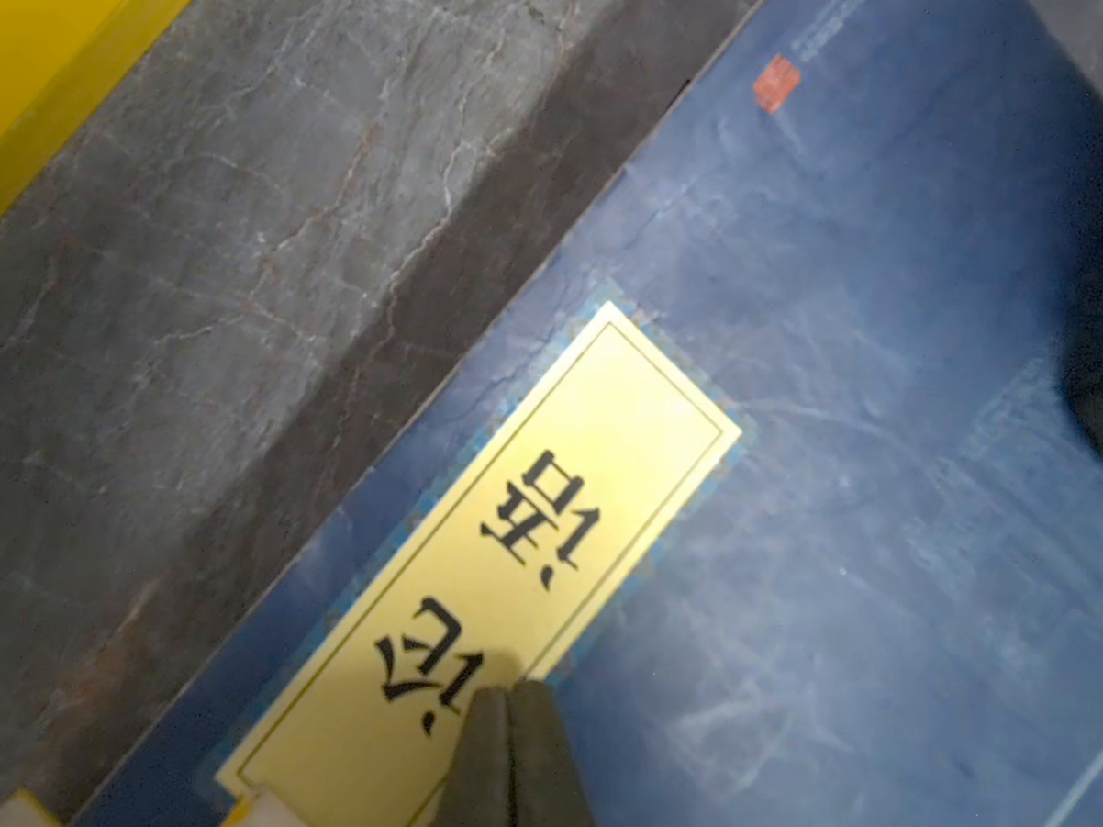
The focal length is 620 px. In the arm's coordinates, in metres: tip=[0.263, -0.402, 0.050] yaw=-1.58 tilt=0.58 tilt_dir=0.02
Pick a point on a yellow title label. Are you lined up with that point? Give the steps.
Yellow title label: at (534, 534)
Where the gripper would land: (494, 650)
Error right in the image ≈ 0.006 m
Error up in the image ≈ 0.027 m
Image right, in the arm's axes = (cos(yaw), sin(yaw)) = (cos(-1.58), sin(-1.58)) = (-0.009, -1.000)
Image up, in the arm's axes = (-sin(yaw), cos(yaw)) = (1.000, -0.009)
Move = error right × image right + error up × image up = 0.006 × (-0.009, -1.000) + 0.027 × (1.000, -0.009) = (0.027, -0.006) m
Target = tip + move = (0.263, -0.402) + (0.027, -0.006) = (0.290, -0.408) m
Length of the move = √(0.027² + (-0.006)²) = 0.028 m
Lined up (within 0.02 m)? 0.028 ≥ 0.02, so no
